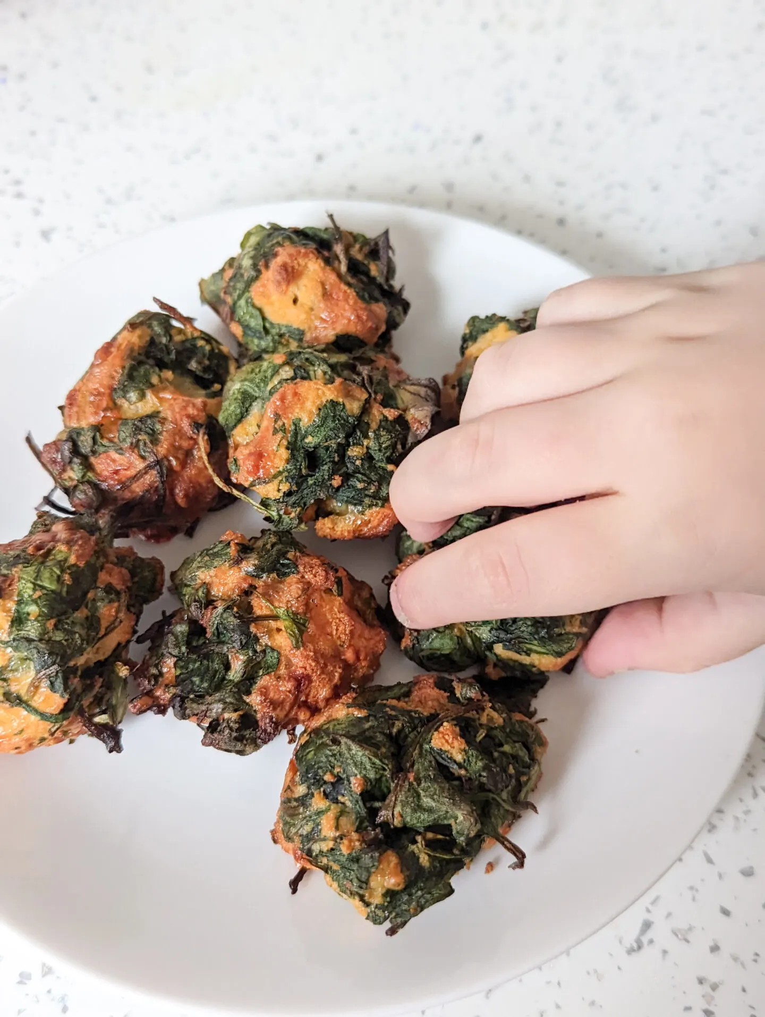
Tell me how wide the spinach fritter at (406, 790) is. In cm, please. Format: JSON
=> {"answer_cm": 5}
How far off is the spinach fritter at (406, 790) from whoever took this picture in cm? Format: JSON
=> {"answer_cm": 19}
